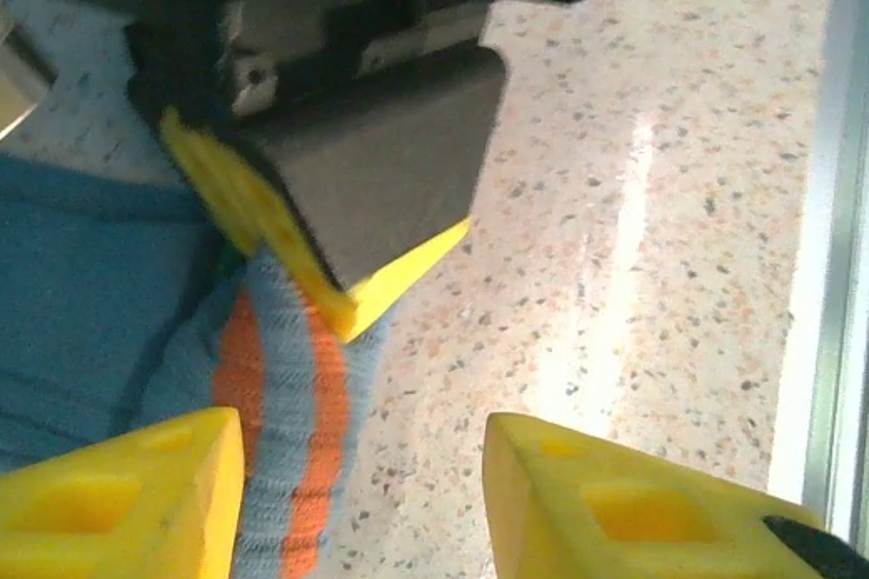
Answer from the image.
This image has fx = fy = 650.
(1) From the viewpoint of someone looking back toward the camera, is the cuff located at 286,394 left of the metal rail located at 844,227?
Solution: No
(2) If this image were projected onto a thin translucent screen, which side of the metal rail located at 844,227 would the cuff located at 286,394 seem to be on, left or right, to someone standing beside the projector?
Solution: Left
